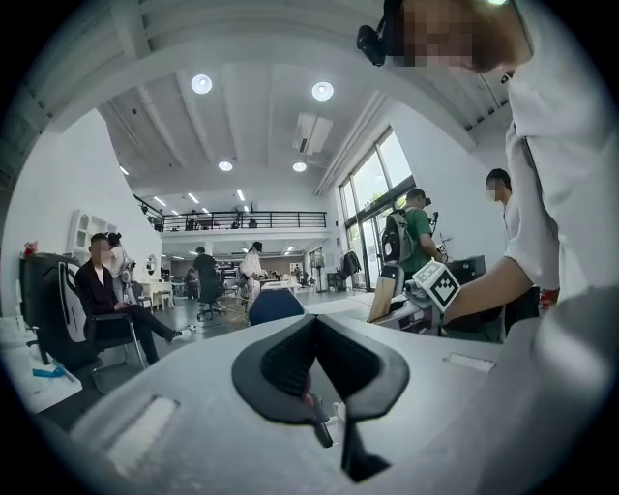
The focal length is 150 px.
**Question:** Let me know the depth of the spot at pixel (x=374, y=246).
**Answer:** roughly 4.34m

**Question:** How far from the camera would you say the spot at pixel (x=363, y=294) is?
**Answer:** roughly 4.32m

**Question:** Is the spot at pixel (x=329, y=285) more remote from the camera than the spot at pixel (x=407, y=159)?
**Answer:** yes

